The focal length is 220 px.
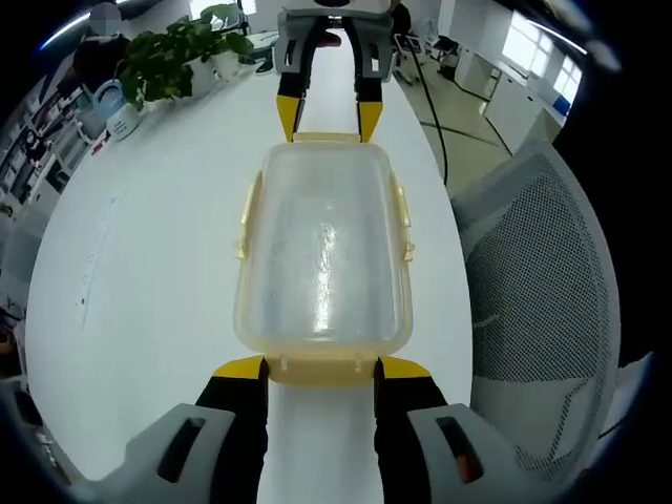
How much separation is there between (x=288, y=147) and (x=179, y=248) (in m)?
0.195

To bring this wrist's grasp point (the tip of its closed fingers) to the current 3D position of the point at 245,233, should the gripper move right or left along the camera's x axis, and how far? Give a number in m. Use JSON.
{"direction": "left", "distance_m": 0.055}

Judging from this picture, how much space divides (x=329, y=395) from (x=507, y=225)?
0.282 meters

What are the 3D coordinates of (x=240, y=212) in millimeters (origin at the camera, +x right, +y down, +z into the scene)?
(-114, -53, 264)

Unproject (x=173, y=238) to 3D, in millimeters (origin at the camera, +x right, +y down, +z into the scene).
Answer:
(-216, -21, 250)

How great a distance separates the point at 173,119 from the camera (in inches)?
15.73

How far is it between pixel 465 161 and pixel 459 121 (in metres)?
0.694

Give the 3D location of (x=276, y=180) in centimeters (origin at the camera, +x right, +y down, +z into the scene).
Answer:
(-4.4, -6.0, 16.9)

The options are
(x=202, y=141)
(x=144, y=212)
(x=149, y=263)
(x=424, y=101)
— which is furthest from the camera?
(x=424, y=101)

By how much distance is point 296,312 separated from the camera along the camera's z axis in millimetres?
134

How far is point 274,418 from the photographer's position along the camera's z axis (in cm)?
17.0

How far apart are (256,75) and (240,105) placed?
22.1 centimetres

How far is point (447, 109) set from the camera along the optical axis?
175.9 centimetres

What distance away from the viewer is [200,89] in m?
0.395

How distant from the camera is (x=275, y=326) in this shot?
130 mm

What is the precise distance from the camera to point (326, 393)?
0.182 meters

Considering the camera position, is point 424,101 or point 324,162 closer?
point 324,162

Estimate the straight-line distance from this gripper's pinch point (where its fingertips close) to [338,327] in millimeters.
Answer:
11

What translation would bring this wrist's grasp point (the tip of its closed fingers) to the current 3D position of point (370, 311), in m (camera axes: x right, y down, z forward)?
(0.027, -0.015, 0.010)

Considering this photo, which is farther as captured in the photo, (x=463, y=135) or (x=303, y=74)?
(x=463, y=135)

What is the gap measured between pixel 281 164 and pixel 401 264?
126 millimetres

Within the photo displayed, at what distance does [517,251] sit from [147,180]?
0.607 m

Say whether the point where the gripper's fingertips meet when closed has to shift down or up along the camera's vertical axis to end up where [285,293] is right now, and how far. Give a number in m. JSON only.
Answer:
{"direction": "up", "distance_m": 0.025}

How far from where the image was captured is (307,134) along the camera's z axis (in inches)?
7.22

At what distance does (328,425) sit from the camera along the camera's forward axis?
16.8 centimetres

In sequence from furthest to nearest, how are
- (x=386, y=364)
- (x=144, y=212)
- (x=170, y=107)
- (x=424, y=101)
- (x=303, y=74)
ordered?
(x=424, y=101)
(x=170, y=107)
(x=144, y=212)
(x=303, y=74)
(x=386, y=364)

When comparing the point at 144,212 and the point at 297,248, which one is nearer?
the point at 297,248
